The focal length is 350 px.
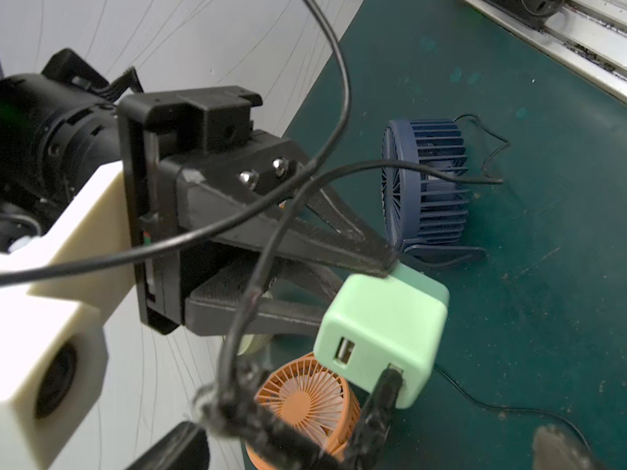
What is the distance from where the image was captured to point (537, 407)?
0.281 m

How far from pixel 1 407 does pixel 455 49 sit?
51.8 centimetres

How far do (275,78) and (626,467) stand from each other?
2.497 ft

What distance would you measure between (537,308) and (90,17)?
2.419ft

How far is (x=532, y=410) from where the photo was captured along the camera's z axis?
28.1 centimetres

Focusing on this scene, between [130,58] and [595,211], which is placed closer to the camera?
[595,211]

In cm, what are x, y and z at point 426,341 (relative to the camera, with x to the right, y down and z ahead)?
(3.8, 3.3, 10.9)

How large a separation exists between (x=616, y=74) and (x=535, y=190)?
121 mm

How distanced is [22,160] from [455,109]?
41.2 cm

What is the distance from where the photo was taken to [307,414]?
396 millimetres

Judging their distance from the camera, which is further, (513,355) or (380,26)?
(380,26)

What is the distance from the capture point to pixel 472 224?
1.222 feet

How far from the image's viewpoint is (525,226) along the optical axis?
0.324 meters

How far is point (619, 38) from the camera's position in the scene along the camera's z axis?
29.2 cm

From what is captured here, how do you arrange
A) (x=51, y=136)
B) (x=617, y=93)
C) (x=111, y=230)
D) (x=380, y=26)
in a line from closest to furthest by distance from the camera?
1. (x=111, y=230)
2. (x=51, y=136)
3. (x=617, y=93)
4. (x=380, y=26)

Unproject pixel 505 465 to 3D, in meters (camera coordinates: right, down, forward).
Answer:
(0.178, 0.201, 0.291)

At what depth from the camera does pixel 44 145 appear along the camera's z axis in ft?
0.581

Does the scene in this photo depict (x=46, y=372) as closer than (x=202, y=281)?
Yes

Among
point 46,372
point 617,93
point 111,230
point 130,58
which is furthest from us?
point 130,58

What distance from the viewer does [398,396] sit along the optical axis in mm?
108

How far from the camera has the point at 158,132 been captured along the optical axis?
0.141 meters

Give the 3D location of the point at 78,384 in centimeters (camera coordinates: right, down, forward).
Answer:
(-6.2, 3.8, 10.6)

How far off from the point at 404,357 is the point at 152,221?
0.107 meters
